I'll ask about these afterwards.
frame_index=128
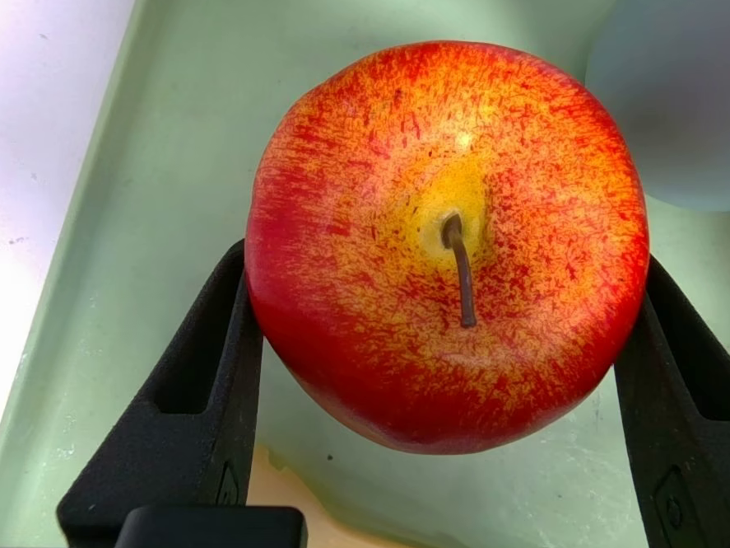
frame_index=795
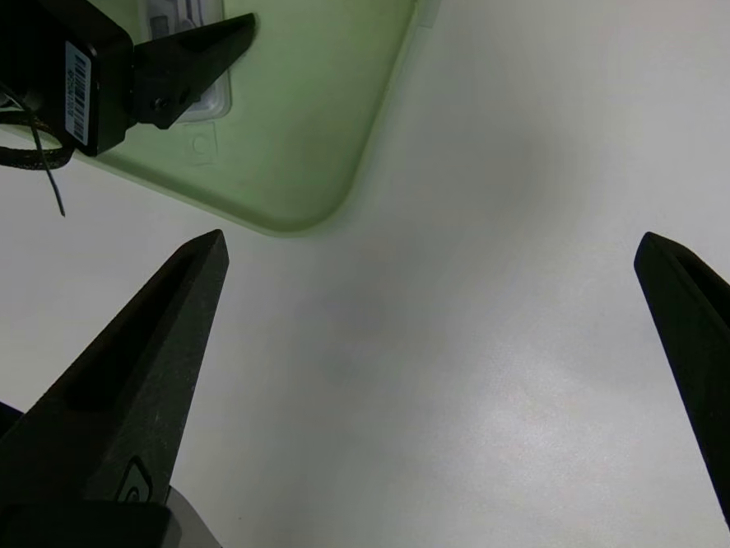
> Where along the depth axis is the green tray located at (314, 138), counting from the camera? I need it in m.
0.246m.
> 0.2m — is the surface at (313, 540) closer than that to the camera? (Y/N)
N.
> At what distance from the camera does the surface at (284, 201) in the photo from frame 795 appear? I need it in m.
0.251m.
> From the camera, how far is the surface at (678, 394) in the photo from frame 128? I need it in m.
0.077m.
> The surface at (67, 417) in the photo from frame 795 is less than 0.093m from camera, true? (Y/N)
Y.
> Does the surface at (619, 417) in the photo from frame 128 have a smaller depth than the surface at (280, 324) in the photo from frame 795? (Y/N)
Y.
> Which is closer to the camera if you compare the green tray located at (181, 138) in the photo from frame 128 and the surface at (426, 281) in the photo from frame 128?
The surface at (426, 281) in the photo from frame 128.
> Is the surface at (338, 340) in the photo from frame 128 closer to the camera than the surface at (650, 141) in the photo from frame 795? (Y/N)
Y.
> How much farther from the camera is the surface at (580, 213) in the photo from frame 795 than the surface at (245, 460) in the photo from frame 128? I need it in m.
0.136m.
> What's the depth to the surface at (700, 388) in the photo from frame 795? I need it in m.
0.086m.
